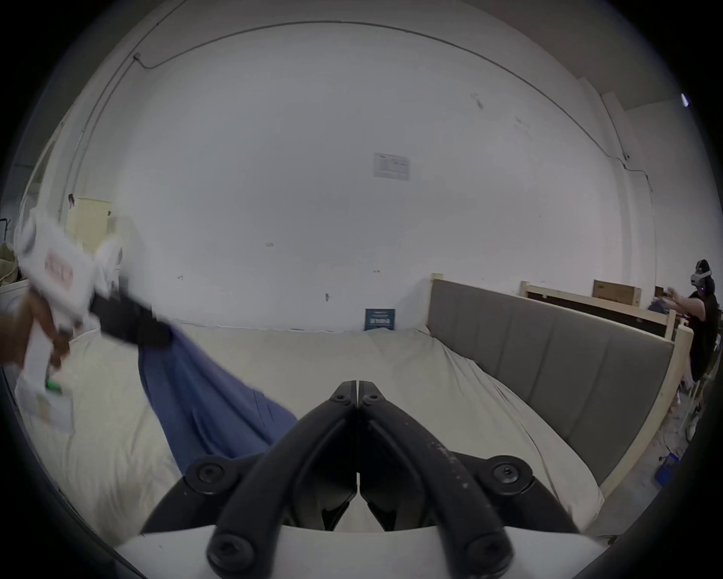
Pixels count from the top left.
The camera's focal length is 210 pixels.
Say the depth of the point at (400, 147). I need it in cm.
112.7 centimeters
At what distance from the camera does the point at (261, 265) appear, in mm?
1125 millimeters
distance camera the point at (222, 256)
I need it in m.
1.085 meters
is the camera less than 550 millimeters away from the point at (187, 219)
no
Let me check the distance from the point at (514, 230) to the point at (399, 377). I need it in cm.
141.0 centimeters
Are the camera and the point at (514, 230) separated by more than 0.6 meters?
yes
